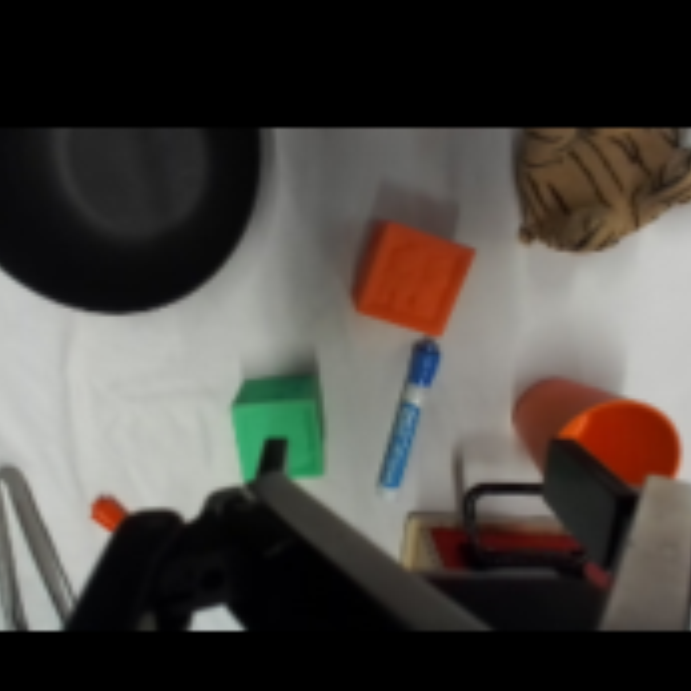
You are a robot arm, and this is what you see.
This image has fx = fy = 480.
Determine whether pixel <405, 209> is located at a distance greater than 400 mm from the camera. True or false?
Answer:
false
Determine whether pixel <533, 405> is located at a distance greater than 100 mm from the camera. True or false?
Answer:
true
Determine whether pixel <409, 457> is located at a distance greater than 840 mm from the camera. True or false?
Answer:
false
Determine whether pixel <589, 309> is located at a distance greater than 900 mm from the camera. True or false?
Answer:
false
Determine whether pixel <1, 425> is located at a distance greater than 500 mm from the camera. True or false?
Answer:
false
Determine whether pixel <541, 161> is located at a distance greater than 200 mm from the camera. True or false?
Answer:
true
